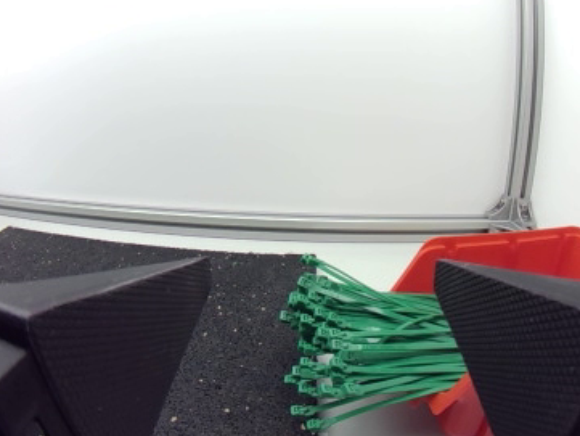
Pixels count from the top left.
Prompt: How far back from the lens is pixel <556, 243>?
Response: 30.7 centimeters

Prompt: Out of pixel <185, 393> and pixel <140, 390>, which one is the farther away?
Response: pixel <185, 393>

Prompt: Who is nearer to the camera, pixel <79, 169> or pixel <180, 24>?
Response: pixel <180, 24>

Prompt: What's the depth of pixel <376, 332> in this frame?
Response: 23.9 centimeters

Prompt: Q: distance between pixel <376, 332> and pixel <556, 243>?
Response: 23.1 centimeters

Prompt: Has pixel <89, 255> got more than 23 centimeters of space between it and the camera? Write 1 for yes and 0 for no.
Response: 1

